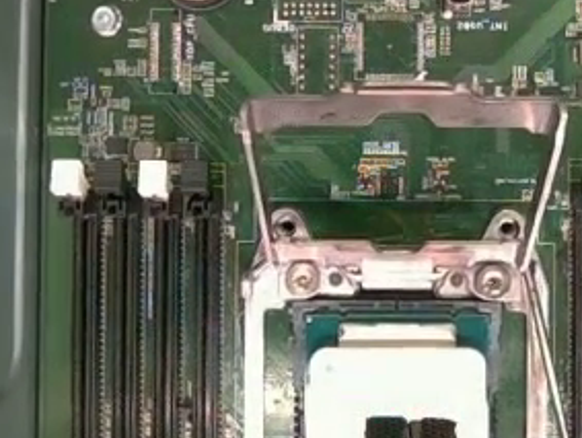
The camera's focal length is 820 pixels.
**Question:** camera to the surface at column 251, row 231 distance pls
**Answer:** The camera is separated from the surface at column 251, row 231 by 8.2 inches.

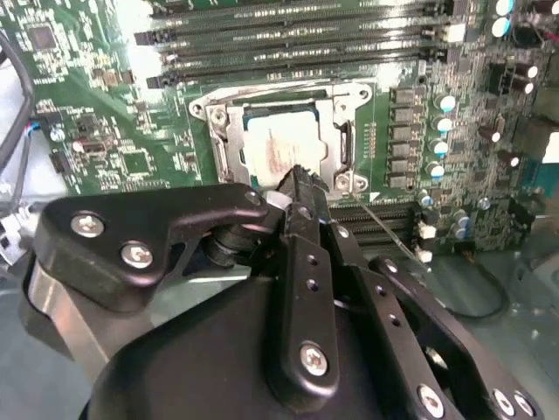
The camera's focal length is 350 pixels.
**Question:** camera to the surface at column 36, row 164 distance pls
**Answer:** The camera is separated from the surface at column 36, row 164 by 9.1 inches.

